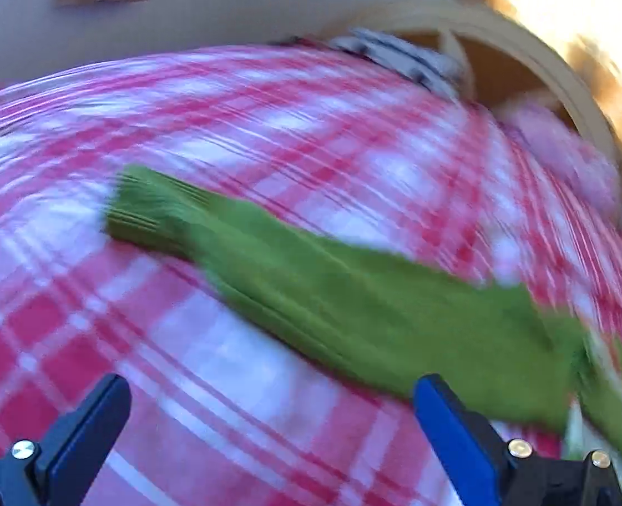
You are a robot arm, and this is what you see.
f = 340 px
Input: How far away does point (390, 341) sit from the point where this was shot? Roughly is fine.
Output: 19 centimeters
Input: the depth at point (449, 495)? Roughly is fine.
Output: 13 centimeters
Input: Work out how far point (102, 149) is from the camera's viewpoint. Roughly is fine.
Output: 24 centimeters
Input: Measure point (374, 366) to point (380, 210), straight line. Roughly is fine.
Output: 17 centimeters
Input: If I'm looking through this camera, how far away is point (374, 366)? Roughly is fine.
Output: 17 centimeters
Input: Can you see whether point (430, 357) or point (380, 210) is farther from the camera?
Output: Point (380, 210)
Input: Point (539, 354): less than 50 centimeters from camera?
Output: Yep
